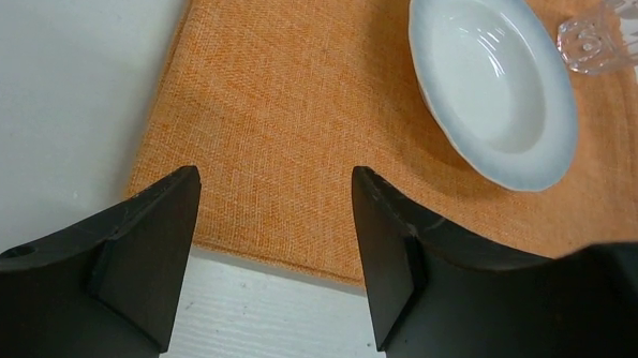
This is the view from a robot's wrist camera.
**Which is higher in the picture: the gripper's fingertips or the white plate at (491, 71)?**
The white plate at (491, 71) is higher in the picture.

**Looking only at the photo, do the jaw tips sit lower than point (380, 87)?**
Yes.

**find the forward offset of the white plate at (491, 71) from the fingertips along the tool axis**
7.1in or so.

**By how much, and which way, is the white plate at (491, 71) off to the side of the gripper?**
Close to 6.7in to the right.

